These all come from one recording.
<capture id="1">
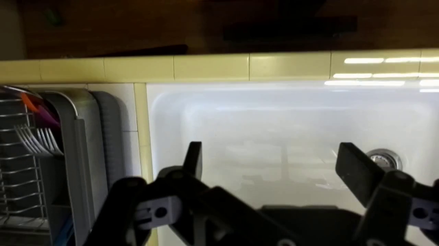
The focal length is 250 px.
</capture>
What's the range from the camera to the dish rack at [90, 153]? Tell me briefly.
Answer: Somewhere near 47.6 centimetres.
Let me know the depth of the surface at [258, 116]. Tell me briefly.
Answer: I'd say 69.5 centimetres.
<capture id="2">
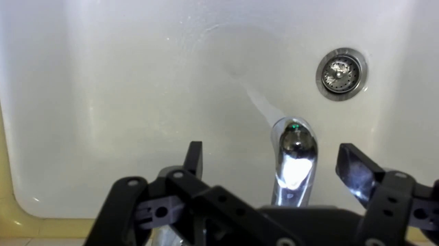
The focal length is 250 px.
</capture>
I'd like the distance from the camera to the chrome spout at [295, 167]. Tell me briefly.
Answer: Estimated at 17.7 centimetres.
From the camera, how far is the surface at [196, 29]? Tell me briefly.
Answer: That's 49.6 centimetres.
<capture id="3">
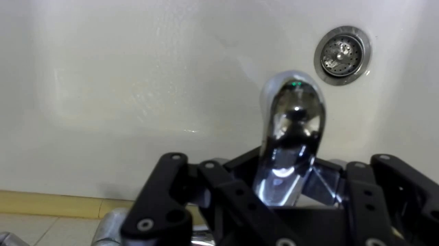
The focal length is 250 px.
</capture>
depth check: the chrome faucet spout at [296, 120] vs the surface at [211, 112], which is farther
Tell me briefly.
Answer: The surface at [211, 112] is farther.
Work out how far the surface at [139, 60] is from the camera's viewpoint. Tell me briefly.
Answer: Around 45.7 centimetres.
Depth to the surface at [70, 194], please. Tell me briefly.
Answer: Looks like 35.6 centimetres.
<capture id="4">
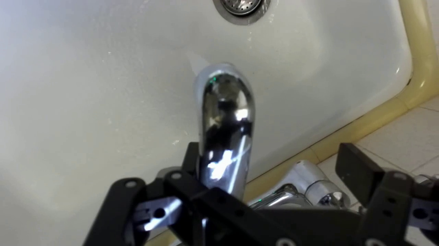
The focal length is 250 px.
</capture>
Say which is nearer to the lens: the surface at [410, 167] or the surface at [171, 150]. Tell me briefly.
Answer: The surface at [410, 167] is closest.
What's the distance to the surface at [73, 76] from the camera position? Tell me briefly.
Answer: The depth is 44.3 centimetres.
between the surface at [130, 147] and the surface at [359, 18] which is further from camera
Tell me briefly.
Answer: The surface at [130, 147], by depth.
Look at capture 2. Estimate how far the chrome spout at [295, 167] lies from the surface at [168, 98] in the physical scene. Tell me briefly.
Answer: Close to 39.5 centimetres.
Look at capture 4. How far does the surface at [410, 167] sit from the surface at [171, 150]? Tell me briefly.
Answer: Roughly 38.6 centimetres.
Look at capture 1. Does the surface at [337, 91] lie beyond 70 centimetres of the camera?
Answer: no
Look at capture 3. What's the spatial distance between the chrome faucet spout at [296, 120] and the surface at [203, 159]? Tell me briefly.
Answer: 37.3 centimetres or so.
